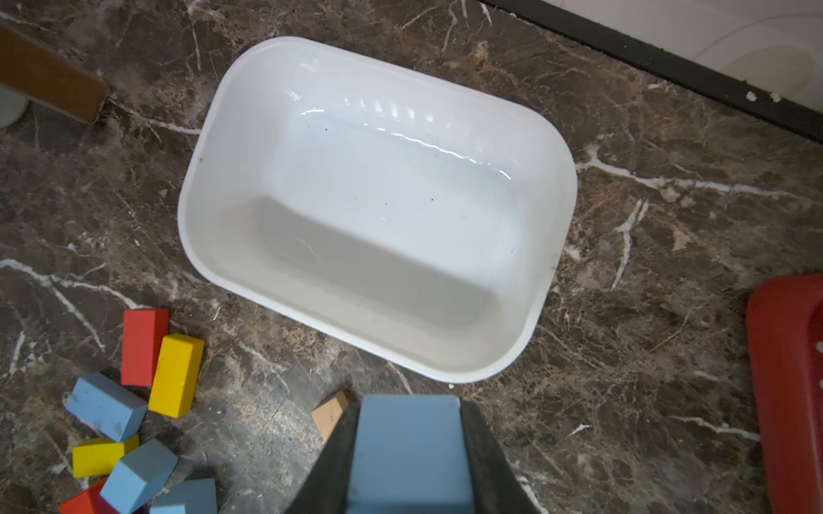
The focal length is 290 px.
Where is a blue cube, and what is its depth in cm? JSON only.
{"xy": [101, 402], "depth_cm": 24.7}
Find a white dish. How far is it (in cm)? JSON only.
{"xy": [378, 195], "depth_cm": 24.5}
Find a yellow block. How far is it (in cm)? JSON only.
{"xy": [181, 348], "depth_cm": 24.4}
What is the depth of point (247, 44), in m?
0.27
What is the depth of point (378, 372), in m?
0.24
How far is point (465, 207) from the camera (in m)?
0.24
